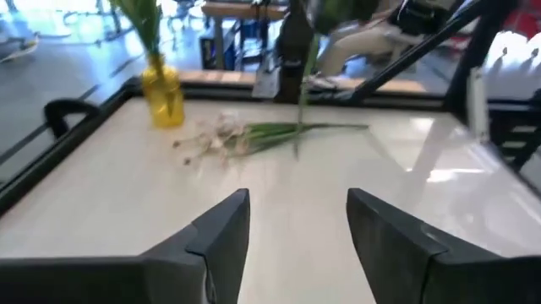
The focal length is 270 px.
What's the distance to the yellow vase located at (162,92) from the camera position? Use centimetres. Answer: Maybe 48 centimetres.
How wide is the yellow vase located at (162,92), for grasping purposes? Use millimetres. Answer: 64 millimetres or so.
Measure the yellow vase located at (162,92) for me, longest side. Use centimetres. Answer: 13 centimetres, roughly.
